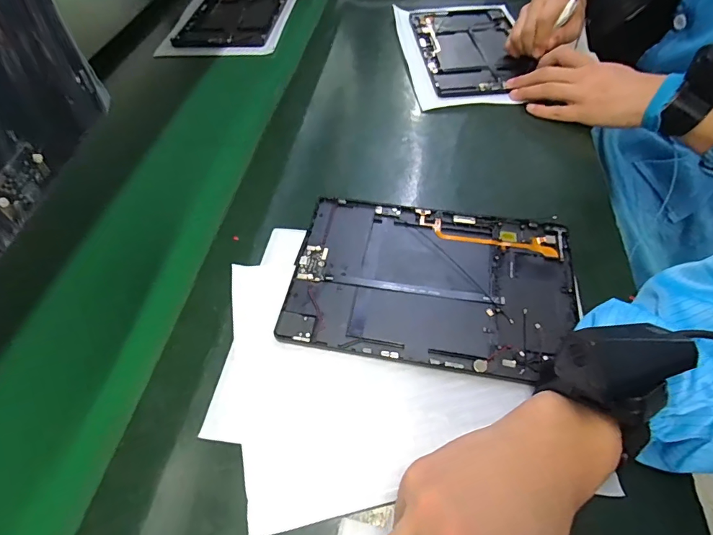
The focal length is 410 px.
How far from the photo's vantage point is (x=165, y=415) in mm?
306

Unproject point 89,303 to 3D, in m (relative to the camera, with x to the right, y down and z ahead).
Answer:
(-0.240, 0.032, 0.377)

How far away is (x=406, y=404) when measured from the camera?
297 mm

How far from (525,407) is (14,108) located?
315 mm

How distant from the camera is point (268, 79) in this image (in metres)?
0.581

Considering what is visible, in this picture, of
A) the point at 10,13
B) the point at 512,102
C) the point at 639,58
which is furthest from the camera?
the point at 639,58

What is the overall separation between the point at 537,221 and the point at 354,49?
0.406 metres

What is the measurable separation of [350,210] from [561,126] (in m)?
0.303

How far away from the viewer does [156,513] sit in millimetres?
270

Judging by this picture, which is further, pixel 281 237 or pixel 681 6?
pixel 681 6

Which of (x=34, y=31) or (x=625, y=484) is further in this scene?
(x=625, y=484)

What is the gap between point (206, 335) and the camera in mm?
341

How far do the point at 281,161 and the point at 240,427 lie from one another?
11.29 inches

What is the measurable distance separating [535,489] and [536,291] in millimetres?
173

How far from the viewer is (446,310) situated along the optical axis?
339 millimetres

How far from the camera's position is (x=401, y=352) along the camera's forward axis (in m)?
0.320

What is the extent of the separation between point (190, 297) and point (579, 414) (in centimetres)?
30.6

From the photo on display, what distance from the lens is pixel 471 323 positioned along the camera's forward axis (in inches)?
13.11

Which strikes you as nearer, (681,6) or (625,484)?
(625,484)

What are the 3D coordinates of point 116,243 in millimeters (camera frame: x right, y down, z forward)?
(-237, -24, 413)

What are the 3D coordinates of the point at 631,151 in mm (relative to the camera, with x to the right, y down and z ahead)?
(440, -186, 650)

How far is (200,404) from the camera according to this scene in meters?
0.310

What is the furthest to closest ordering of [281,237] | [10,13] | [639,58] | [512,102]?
[639,58]
[512,102]
[281,237]
[10,13]
